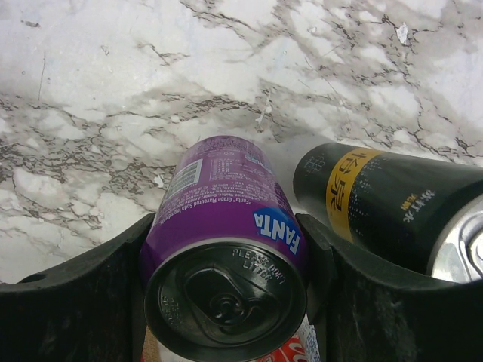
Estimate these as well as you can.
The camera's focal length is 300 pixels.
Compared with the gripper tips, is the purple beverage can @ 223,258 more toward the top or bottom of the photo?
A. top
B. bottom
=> B
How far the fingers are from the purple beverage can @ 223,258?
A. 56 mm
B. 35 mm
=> A
